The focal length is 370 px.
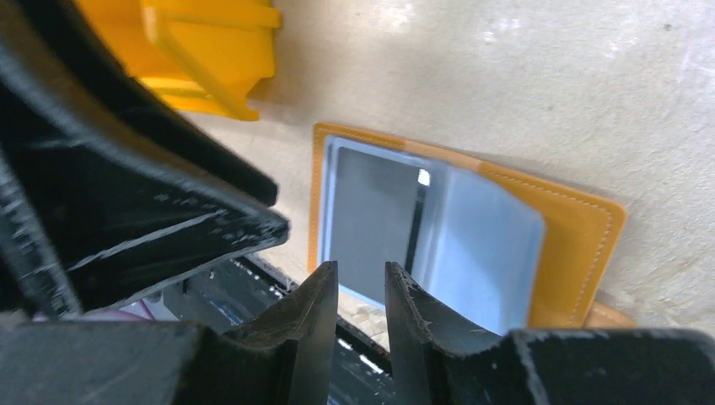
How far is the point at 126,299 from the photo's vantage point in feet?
0.431

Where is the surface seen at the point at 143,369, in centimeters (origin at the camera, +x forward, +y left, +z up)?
(3.1, 1.9, -1.4)

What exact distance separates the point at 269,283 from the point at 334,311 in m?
0.191

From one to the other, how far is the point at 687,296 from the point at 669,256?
0.055 feet

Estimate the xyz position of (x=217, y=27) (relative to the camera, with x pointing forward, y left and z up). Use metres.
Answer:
(0.181, 0.074, 0.090)

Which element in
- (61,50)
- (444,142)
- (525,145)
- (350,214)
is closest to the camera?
(61,50)

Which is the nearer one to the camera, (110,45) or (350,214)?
(350,214)

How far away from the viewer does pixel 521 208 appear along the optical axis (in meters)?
0.154

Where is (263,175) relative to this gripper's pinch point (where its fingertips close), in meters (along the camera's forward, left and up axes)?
(0.020, 0.044, 0.041)

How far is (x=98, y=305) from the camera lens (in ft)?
0.415

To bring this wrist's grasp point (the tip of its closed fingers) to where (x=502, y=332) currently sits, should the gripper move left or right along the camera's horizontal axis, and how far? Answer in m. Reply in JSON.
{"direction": "right", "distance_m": 0.066}

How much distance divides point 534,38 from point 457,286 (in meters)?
0.114

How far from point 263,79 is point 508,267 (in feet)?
0.606

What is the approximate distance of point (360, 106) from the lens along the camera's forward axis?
0.653 feet

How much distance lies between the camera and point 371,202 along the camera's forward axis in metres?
0.199

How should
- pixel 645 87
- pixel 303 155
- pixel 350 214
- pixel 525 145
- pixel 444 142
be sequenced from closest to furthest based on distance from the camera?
pixel 645 87 < pixel 525 145 < pixel 444 142 < pixel 350 214 < pixel 303 155

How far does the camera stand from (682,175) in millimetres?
129

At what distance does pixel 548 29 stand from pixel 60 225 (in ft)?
0.602

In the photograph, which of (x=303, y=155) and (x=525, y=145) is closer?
(x=525, y=145)

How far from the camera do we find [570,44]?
0.450 ft

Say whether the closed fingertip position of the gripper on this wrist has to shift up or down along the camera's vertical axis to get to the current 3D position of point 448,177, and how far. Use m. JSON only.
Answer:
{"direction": "up", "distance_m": 0.040}

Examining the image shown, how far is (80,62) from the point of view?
111 millimetres

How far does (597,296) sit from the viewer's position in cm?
15.6

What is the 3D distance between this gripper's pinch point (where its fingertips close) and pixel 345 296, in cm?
10.6

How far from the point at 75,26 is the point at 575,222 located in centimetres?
18.9

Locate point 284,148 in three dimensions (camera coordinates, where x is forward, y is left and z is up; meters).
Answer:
(0.242, 0.053, 0.039)
